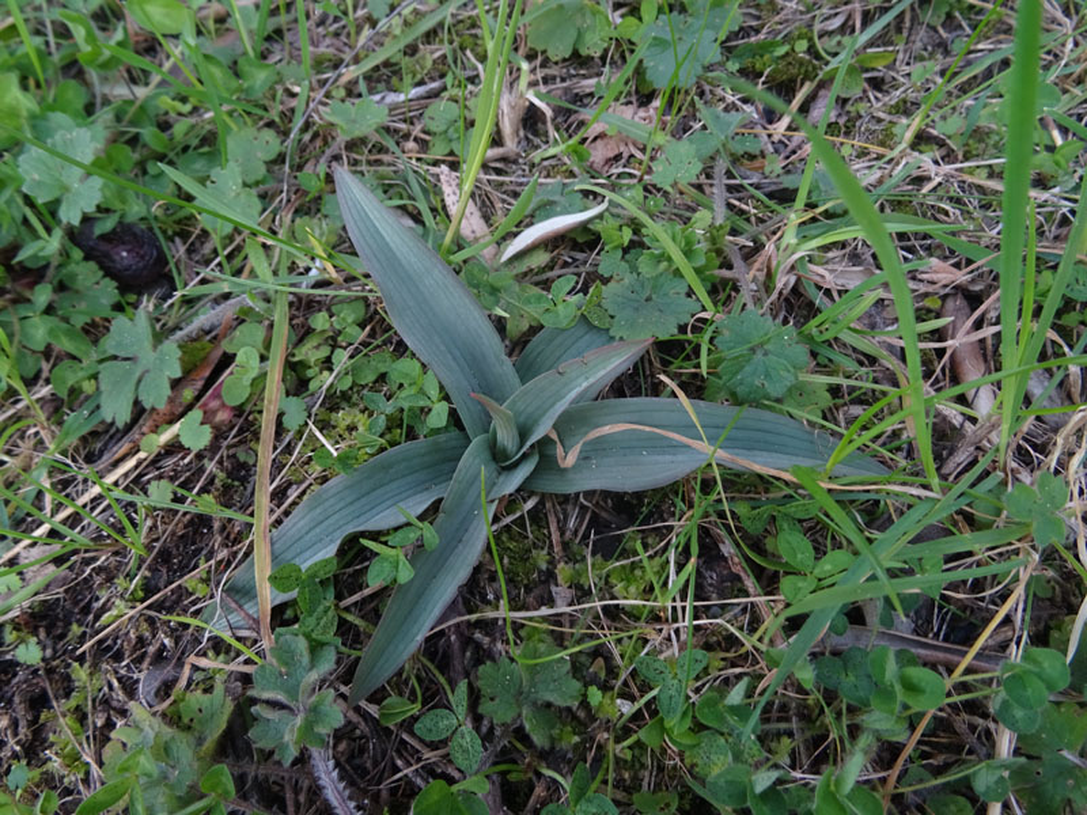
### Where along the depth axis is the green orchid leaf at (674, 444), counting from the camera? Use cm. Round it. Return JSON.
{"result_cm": 20}

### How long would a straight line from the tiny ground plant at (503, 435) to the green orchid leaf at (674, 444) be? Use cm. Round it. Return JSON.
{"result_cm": 4}

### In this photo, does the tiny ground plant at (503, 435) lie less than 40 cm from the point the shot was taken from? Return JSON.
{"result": true}

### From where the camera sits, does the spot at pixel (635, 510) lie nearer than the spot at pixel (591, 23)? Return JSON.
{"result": true}

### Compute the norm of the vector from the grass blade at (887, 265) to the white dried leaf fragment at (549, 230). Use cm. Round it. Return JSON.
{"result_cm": 10}

